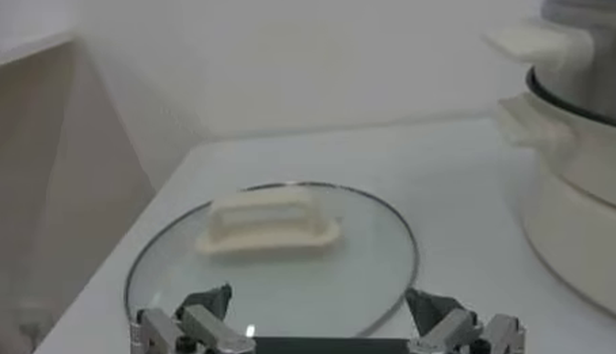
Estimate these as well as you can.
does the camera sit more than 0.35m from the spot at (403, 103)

yes

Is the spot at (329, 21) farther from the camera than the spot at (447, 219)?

yes

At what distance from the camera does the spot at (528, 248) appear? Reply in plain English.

About 0.397m.

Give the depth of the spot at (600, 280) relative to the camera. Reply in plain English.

Looks like 0.305m.

